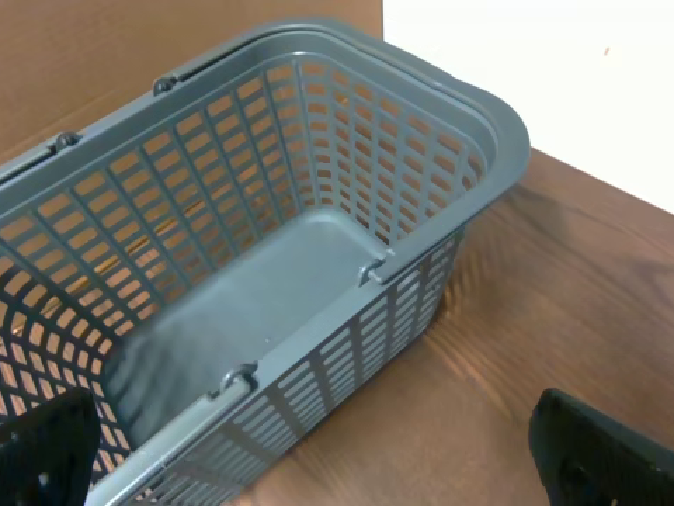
- distance from camera to point (670, 246): 572mm.
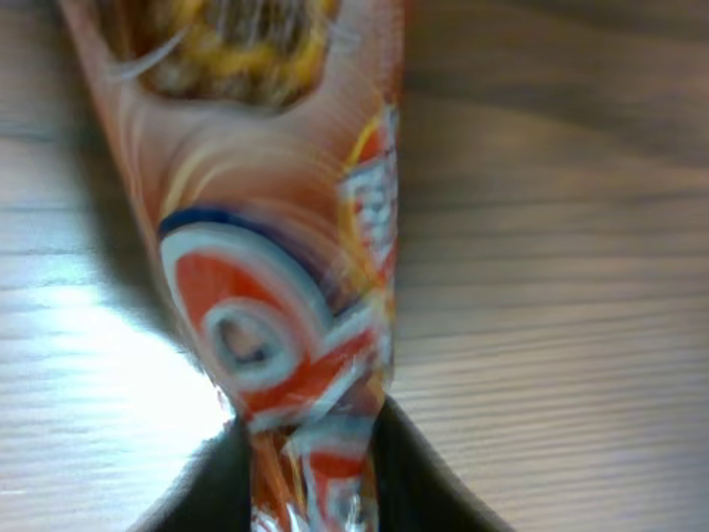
- distance from camera to point (173, 336): 91mm.
